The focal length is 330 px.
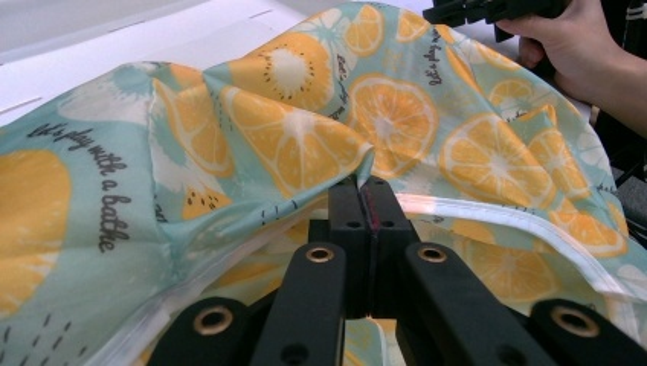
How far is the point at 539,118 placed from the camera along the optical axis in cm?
21.8

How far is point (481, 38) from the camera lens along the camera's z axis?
1.277 feet

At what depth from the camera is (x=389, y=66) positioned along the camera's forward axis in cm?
19.3

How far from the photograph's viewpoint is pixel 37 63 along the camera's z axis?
0.823 ft

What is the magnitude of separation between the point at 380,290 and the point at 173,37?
30.9cm

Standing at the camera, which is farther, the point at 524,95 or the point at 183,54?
the point at 183,54

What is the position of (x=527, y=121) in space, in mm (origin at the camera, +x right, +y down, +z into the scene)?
(136, -41, 218)

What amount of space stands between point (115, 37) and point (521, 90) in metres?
0.33

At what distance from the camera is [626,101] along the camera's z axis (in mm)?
310

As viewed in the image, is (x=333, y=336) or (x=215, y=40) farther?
(x=215, y=40)

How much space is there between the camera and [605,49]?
29.8 cm

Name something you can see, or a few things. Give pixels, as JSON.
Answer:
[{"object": "cloth", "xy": [290, 144]}]

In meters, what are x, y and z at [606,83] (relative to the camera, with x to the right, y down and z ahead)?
(0.267, -0.093, 0.308)

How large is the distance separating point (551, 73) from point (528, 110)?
167 mm

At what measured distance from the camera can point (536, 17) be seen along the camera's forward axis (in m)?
0.30

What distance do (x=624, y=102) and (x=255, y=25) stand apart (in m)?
0.37

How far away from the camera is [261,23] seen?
33.8cm

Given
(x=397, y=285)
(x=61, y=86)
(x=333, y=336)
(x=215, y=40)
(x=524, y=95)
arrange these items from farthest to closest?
(x=215, y=40) → (x=61, y=86) → (x=524, y=95) → (x=397, y=285) → (x=333, y=336)
